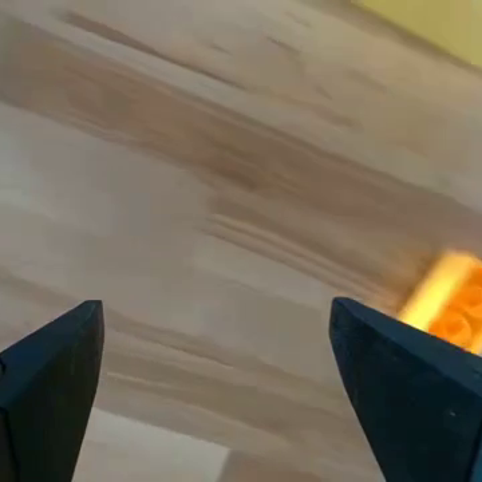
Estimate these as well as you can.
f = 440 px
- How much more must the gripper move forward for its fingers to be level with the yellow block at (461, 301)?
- 89 millimeters
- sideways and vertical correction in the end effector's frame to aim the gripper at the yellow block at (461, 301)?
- Right: 125 millimeters, then down: 44 millimeters
